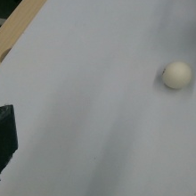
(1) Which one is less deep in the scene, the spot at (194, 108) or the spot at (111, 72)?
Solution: the spot at (194, 108)
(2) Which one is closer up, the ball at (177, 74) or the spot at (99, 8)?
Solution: the ball at (177, 74)
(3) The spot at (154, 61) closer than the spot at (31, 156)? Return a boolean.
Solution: false
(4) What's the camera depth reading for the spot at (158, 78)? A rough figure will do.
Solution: 313mm
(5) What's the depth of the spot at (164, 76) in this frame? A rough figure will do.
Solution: 281mm
